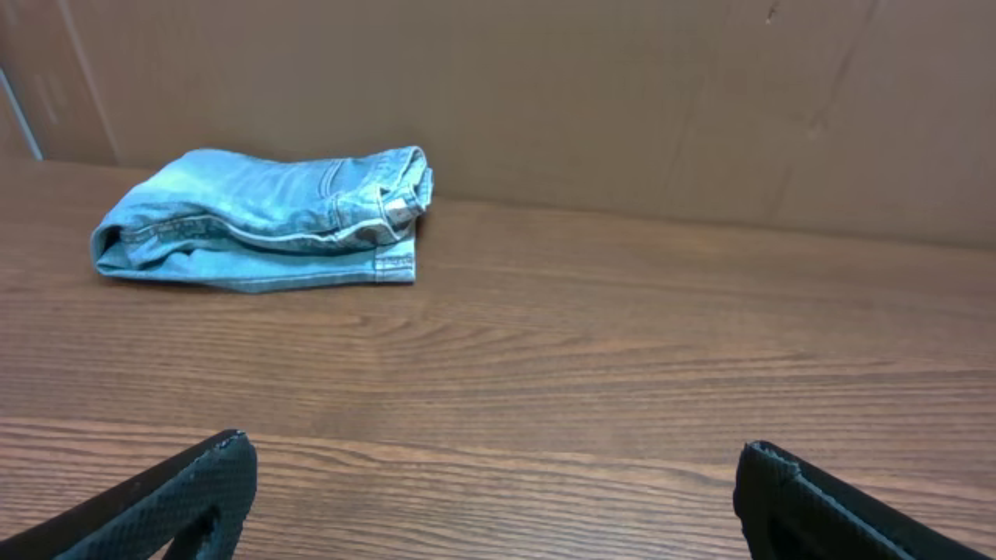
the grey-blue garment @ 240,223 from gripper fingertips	389 mm
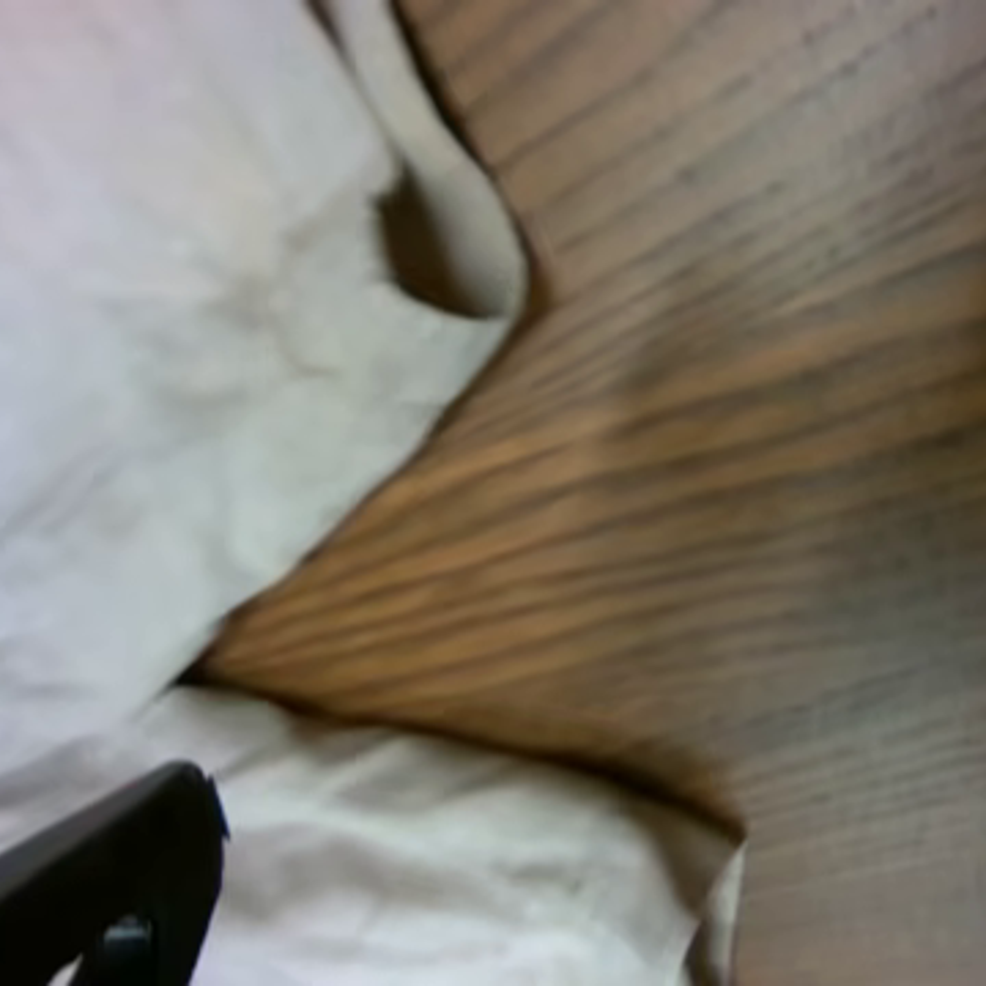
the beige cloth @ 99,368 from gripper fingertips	181 mm
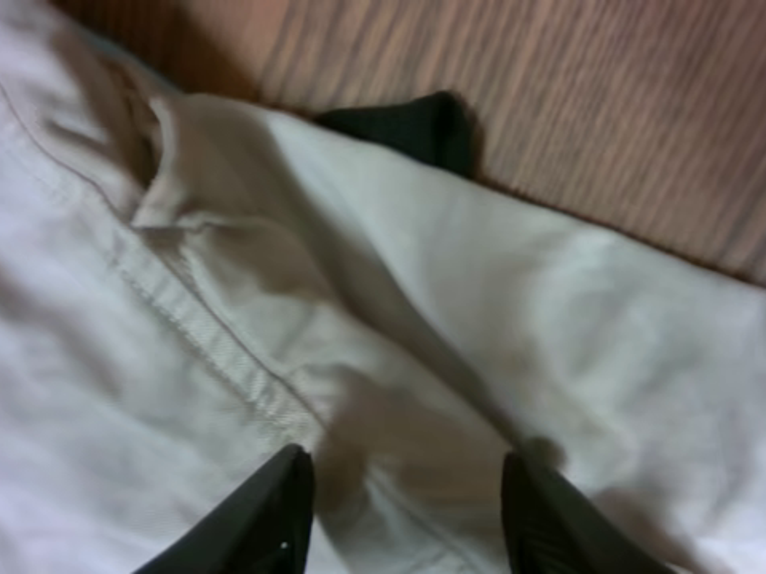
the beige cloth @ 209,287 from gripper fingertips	52 mm
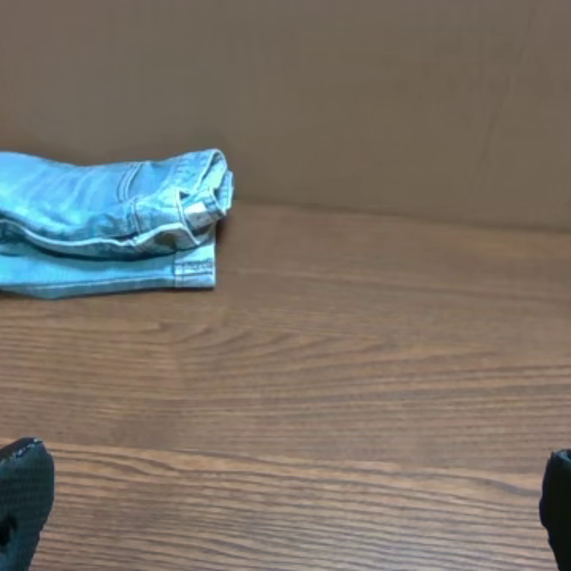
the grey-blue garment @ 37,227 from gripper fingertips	388 mm
